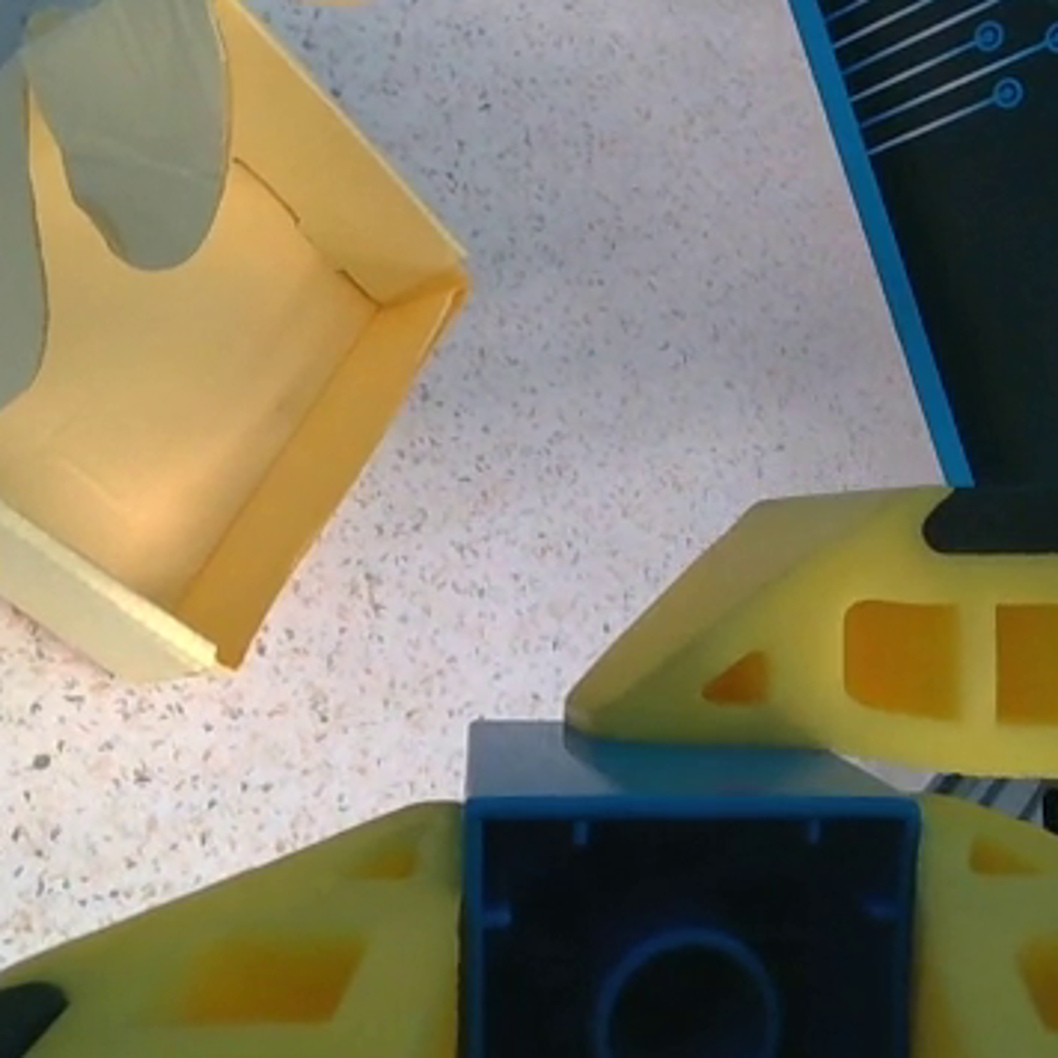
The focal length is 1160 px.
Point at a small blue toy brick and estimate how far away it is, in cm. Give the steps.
Pixel: (685, 913)
Endpoints: (463, 937), (909, 941)
Size in the image = √((909 - 463)² + (941 - 937)²) = 446 px
Actual size ≈ 2.9 cm
Distance from the camera = focal length × actual size / size in the image = 1160 × 2.9 / 446 = 7.5 cm
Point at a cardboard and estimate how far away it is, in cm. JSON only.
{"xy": [117, 343], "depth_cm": 29.9}
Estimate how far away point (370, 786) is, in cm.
32.8
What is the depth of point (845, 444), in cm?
61.5
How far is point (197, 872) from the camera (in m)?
0.283
